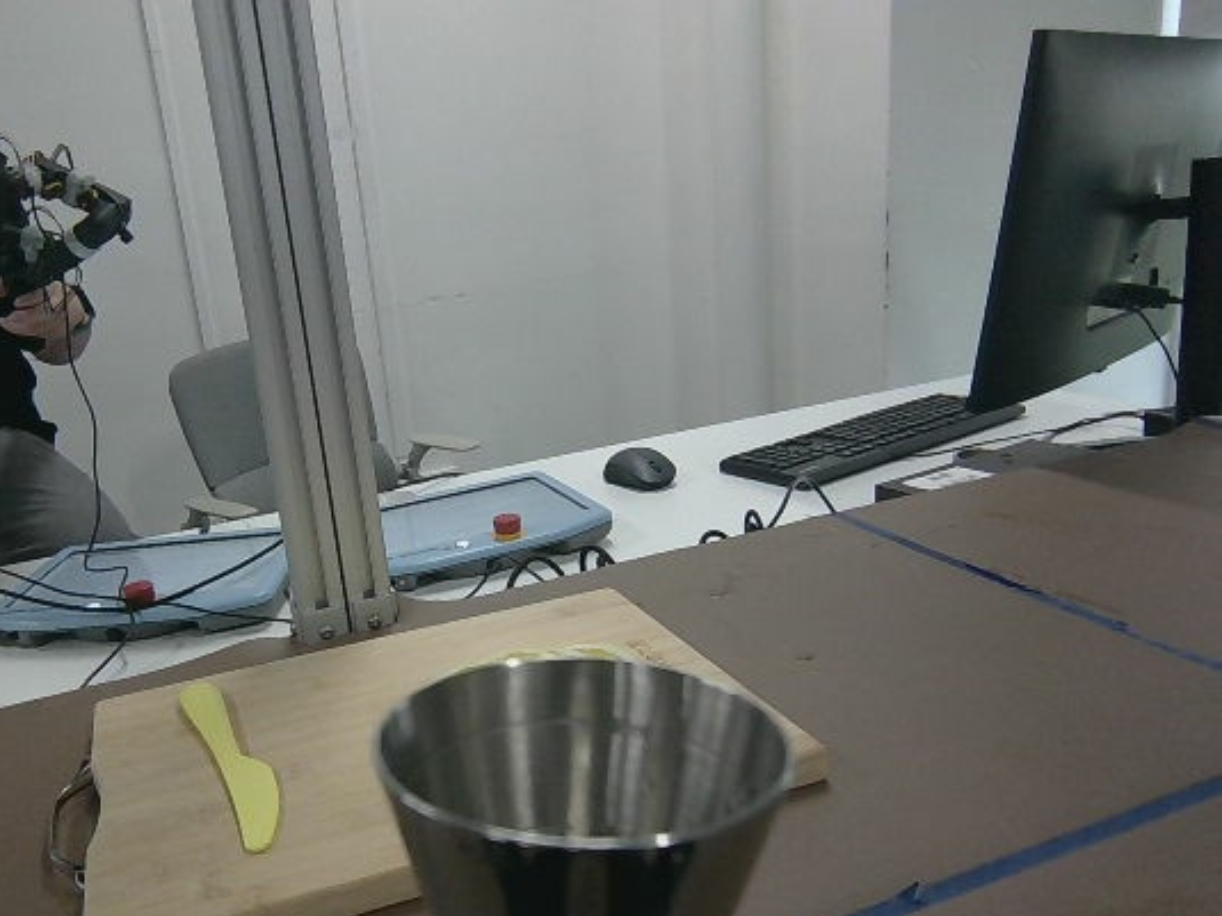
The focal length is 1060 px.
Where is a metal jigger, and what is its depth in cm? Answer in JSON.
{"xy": [585, 800], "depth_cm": 20.4}
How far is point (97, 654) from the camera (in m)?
0.992
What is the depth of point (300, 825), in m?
0.472
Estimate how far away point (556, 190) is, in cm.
266.9
